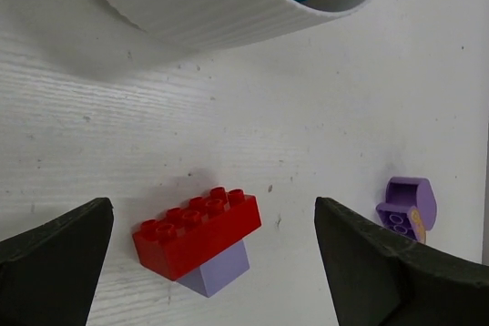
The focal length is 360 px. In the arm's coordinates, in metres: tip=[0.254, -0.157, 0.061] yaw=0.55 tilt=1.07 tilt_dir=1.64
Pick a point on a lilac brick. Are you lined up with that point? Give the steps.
Lilac brick: at (218, 271)
Where the gripper would land if lowered vertically: (147, 197)
Offset right in the picture ≈ 0.025 m
Offset up in the picture ≈ -0.039 m
Picture right, in the arm's axes = (cos(yaw), sin(yaw)) = (cos(0.55), sin(0.55)) = (0.853, 0.523)
Picture up, in the arm's axes = (-sin(yaw), cos(yaw)) = (-0.523, 0.853)
Move = offset right × picture right + offset up × picture up = 0.025 × (0.853, 0.523) + (-0.039) × (-0.523, 0.853) = (0.042, -0.020) m
Target = tip + move = (0.254, -0.157) + (0.042, -0.020) = (0.296, -0.177) m
Distance to move = √(0.042² + (-0.020)²) = 0.047 m
Lined up (within 0.02 m)? 0.047 ≥ 0.02, so no
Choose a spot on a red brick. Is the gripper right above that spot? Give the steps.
Red brick: at (197, 230)
Where the gripper would land if lowered vertically: (147, 197)
Offset right in the picture ≈ 0.011 m
Offset up in the picture ≈ -0.016 m
Picture right, in the arm's axes = (cos(yaw), sin(yaw)) = (cos(0.55), sin(0.55)) = (0.853, 0.523)
Picture up, in the arm's axes = (-sin(yaw), cos(yaw)) = (-0.523, 0.853)
Move = offset right × picture right + offset up × picture up = 0.011 × (0.853, 0.523) + (-0.016) × (-0.523, 0.853) = (0.018, -0.008) m
Target = tip + move = (0.254, -0.157) + (0.018, -0.008) = (0.272, -0.165) m
Distance to move = √(0.018² + (-0.008)²) = 0.01970 m
Lined up (within 0.02 m)? 0.01970 < 0.02, so yes
